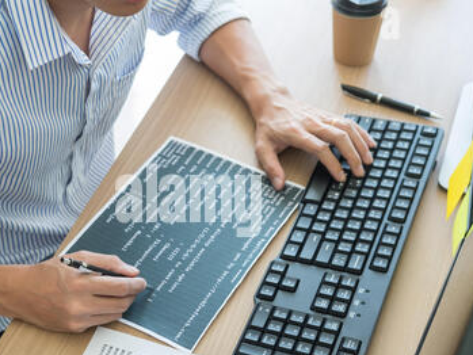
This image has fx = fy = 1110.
Lengthwise, the pen on desk near x=388, y=102 comes in at around 0.16 metres.
The real-world width of the dark paper with code near x=189, y=236 is close to 0.20 metres.
Checking the pen on desk near x=388, y=102 against the black keyboard, the one with less depth is the black keyboard.
